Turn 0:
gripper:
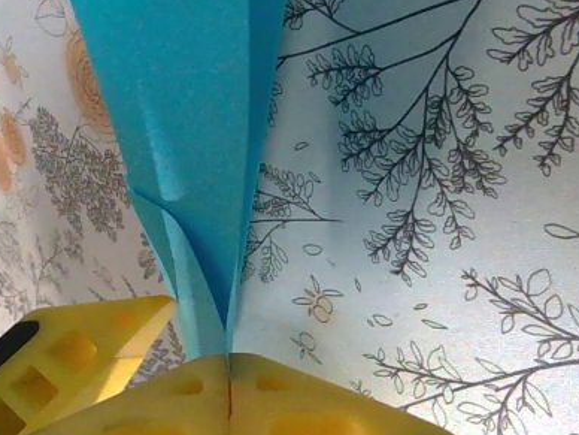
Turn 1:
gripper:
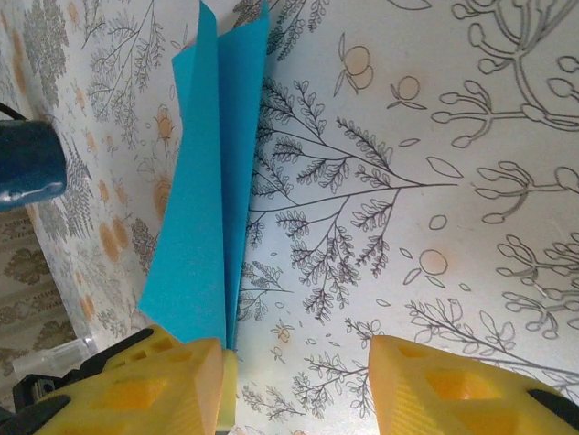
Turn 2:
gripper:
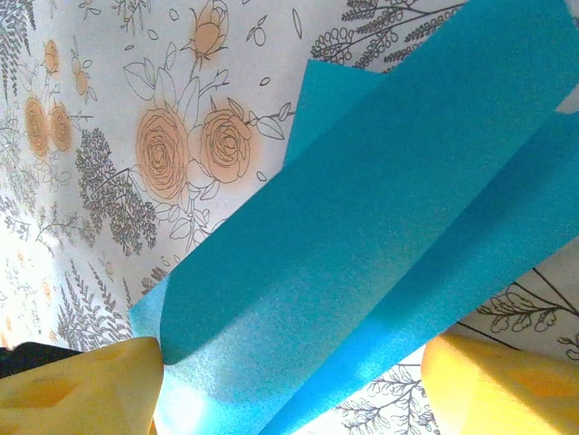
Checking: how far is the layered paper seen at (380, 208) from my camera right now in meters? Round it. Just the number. 0.07
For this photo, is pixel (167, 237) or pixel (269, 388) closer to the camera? pixel (269, 388)
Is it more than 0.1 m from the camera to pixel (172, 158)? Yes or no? Yes.
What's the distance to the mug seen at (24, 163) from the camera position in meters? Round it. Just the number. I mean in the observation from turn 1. 0.34
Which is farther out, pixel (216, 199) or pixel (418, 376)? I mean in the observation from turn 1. pixel (216, 199)
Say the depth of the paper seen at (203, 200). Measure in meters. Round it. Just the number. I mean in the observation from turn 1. 0.14
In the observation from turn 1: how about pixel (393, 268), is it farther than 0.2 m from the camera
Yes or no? No.
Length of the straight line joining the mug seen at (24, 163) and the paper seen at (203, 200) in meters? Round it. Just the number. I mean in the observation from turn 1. 0.30
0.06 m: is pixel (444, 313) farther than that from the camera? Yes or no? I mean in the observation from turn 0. Yes.
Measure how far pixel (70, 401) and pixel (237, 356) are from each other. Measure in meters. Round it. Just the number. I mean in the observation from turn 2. 0.04
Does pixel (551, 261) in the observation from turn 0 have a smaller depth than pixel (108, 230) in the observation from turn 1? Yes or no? Yes.
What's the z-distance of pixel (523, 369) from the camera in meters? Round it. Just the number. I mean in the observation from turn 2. 0.07
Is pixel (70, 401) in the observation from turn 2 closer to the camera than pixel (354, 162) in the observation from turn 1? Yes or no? Yes.
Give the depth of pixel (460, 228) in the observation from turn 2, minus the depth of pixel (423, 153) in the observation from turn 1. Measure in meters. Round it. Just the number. -0.03
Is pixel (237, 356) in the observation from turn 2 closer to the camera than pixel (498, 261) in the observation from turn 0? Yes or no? Yes.
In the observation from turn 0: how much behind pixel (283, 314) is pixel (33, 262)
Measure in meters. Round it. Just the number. 0.15
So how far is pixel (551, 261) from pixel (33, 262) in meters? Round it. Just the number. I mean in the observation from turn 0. 0.29
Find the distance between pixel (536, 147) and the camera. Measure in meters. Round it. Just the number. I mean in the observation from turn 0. 0.10
